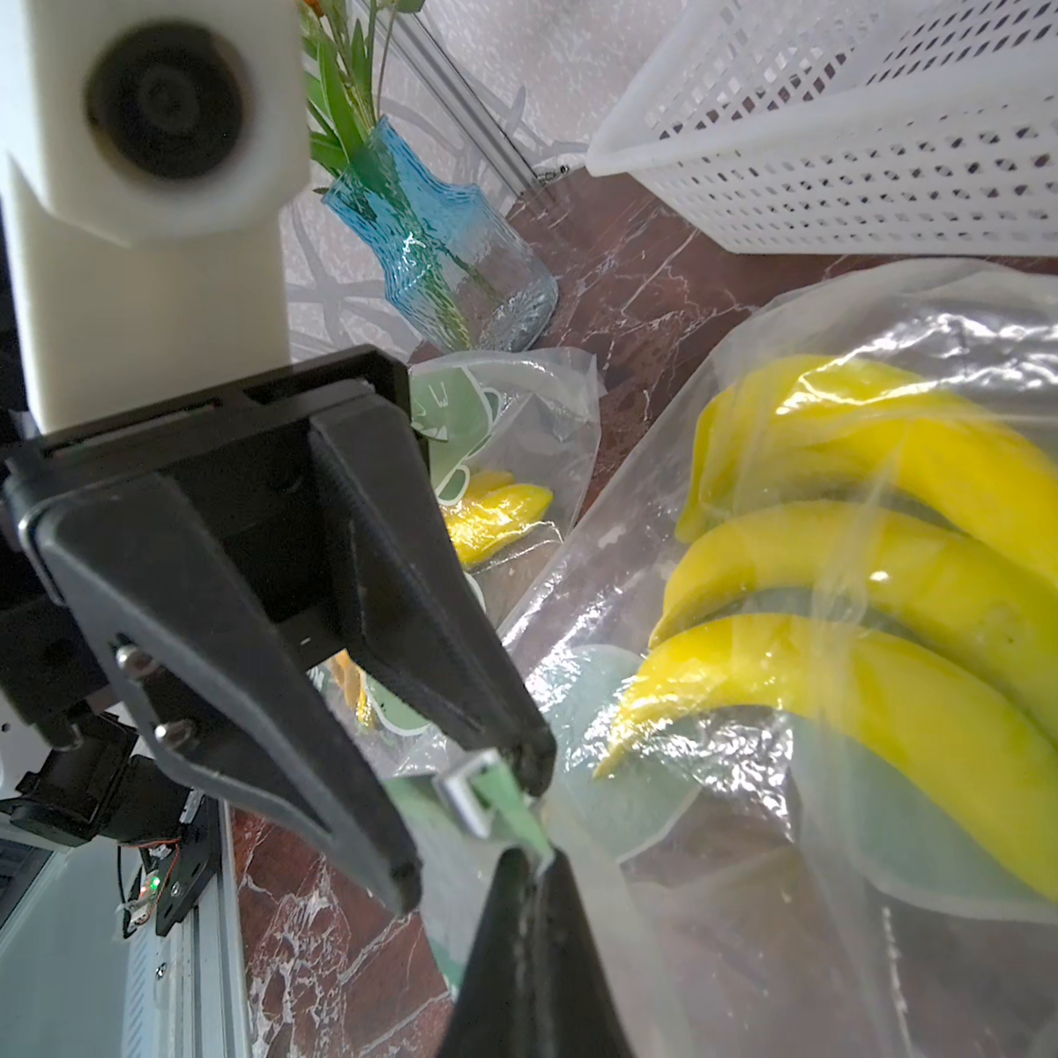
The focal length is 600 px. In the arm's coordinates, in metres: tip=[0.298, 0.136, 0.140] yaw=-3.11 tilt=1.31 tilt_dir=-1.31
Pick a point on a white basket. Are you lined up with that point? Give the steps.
White basket: pixel (826, 126)
Spot straight below the gripper: (848, 992)
Error right in the image ≈ 0.106 m (as if seen from straight overhead; perspective puts the point's pixel left of the landing spot)
Error up in the image ≈ 0.210 m
Image right, in the arm's axes = (cos(yaw), sin(yaw)) = (cos(-3.11), sin(-3.11)) = (-1.000, -0.032)
Image up, in the arm's axes = (-sin(yaw), cos(yaw)) = (0.032, -1.000)
Move = error right × image right + error up × image up = 0.106 × (-1.000, -0.032) + 0.210 × (0.032, -1.000) = (-0.099, -0.213) m
Goal = tip + move = (0.298, 0.136) + (-0.099, -0.213) = (0.199, -0.077) m
Distance to move = √((-0.099)² + (-0.213)²) = 0.235 m
Lined up (within 0.02 m)? 0.235 ≥ 0.02, so no
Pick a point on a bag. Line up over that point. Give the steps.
Bag: pixel (949, 637)
Spot straight below the gripper: (848, 992)
Error right in the image ≈ 0.064 m
Error up in the image ≈ 0.064 m
Image right, in the arm's axes = (cos(yaw), sin(yaw)) = (cos(-3.11), sin(-3.11)) = (-1.000, -0.032)
Image up, in the arm's axes = (-sin(yaw), cos(yaw)) = (0.032, -1.000)
Move = error right × image right + error up × image up = 0.064 × (-1.000, -0.032) + 0.064 × (0.032, -1.000) = (-0.062, -0.066) m
Goal = tip + move = (0.298, 0.136) + (-0.062, -0.066) = (0.236, 0.070) m
Distance to move = √((-0.062)² + (-0.066)²) = 0.091 m
Lined up already (within 0.02 m)? 0.091 ≥ 0.02, so no
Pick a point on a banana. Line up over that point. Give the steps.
Banana: pixel (850, 677)
Spot straight below the gripper: (848, 992)
Error right in the image ≈ 0.037 m
Error up in the image ≈ 0.062 m
Image right, in the arm's axes = (cos(yaw), sin(yaw)) = (cos(-3.11), sin(-3.11)) = (-1.000, -0.032)
Image up, in the arm's axes = (-sin(yaw), cos(yaw)) = (0.032, -1.000)
Move = error right × image right + error up × image up = 0.037 × (-1.000, -0.032) + 0.062 × (0.032, -1.000) = (-0.035, -0.063) m
Goal = tip + move = (0.298, 0.136) + (-0.035, -0.063) = (0.263, 0.073) m
Distance to move = √((-0.035)² + (-0.063)²) = 0.072 m
Lined up already (within 0.02 m)? 0.072 ≥ 0.02, so no
